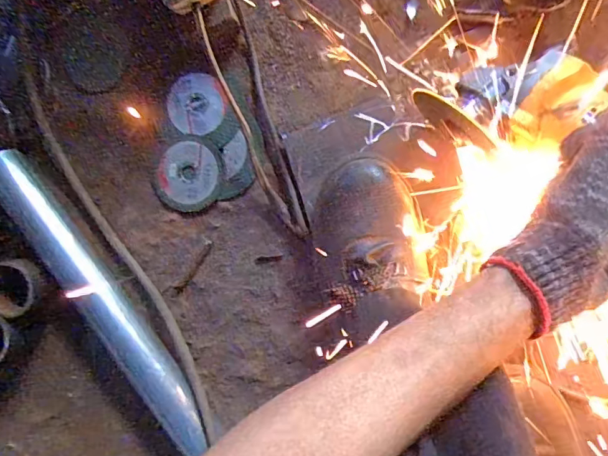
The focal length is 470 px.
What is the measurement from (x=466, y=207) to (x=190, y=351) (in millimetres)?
330

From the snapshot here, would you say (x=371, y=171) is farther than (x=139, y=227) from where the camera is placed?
No

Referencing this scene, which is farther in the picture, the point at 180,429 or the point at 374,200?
the point at 180,429

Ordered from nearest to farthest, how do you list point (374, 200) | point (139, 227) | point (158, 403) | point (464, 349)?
point (464, 349) < point (374, 200) < point (158, 403) < point (139, 227)

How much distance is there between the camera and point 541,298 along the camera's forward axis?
0.254m

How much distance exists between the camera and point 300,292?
0.499m

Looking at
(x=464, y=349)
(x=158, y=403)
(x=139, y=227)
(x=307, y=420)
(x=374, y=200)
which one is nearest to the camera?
(x=307, y=420)

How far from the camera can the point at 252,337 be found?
512mm

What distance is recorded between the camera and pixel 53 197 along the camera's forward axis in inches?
20.86

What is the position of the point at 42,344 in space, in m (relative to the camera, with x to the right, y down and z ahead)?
(-0.310, 0.139, 0.553)

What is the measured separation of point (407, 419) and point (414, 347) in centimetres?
3.5

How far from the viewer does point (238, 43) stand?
1.633 feet

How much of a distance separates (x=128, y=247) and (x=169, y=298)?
7.7 centimetres

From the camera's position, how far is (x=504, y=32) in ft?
1.510

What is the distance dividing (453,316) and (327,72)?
0.330m

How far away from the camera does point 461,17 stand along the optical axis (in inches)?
18.58

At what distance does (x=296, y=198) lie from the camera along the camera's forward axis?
1.591 ft

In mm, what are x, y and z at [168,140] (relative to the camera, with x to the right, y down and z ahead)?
(-152, -98, 523)

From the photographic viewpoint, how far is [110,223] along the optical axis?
1.768 ft

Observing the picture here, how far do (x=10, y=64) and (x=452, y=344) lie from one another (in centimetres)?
55.1

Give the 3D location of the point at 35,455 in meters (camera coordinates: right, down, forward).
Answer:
(-0.347, 0.295, 0.603)

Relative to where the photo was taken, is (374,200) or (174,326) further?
(174,326)

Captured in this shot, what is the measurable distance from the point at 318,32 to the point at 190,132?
0.175m
